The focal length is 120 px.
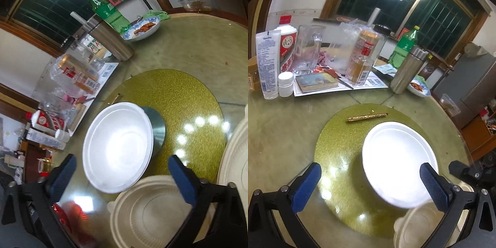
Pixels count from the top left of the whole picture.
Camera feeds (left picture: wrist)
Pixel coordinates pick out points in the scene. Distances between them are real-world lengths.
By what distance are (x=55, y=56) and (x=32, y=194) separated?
159.5cm

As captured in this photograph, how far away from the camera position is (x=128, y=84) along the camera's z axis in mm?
299

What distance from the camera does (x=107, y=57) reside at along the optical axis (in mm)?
459

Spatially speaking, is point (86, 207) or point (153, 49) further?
point (153, 49)

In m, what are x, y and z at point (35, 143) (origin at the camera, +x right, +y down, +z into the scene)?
(-1.056, 0.228, 1.099)

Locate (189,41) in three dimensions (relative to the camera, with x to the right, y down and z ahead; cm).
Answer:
(18.8, -23.8, 23.6)

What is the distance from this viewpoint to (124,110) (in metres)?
0.20

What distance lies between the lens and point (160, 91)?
0.23 metres

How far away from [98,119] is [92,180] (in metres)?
0.12

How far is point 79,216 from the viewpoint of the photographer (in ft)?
0.91

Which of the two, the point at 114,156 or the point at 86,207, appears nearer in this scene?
the point at 114,156

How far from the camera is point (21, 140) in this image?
0.99 meters

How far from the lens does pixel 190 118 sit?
17.6 cm

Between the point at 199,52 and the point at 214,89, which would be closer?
the point at 214,89

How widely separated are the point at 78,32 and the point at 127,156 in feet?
5.03

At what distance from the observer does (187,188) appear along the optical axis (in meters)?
0.07

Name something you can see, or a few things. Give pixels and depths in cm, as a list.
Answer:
- white bowl (118,146): 22.5 cm
- mat (181,99): 19.6 cm

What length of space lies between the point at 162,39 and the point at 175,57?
0.392ft
